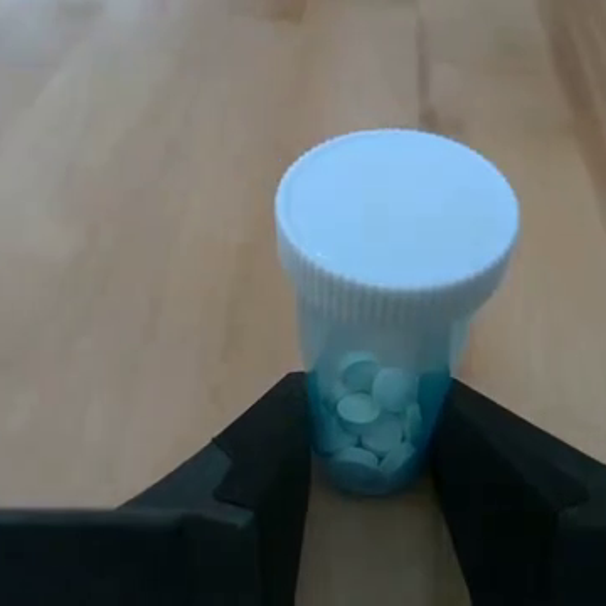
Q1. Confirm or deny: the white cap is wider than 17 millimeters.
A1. yes

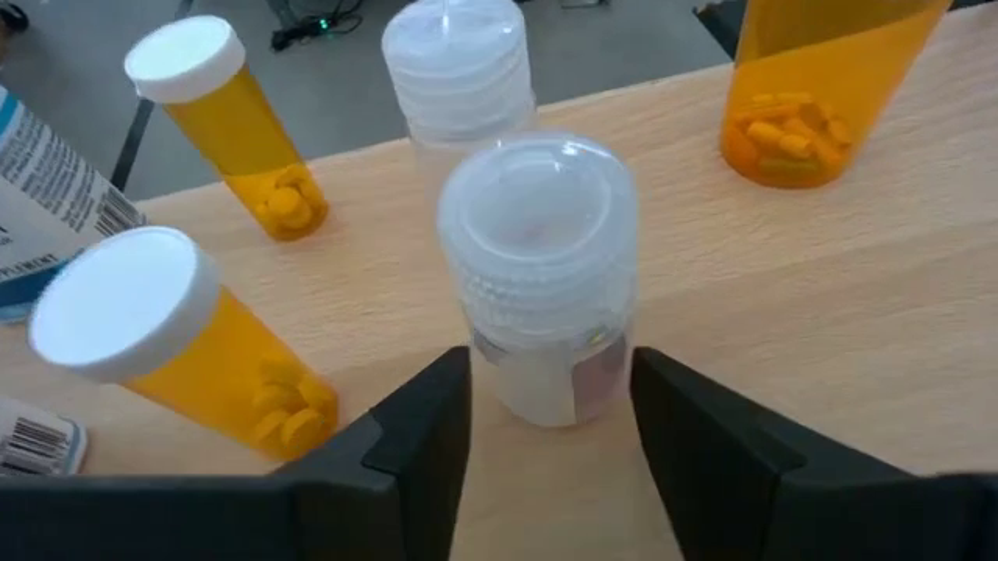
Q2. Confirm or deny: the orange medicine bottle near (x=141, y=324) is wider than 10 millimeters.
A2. yes

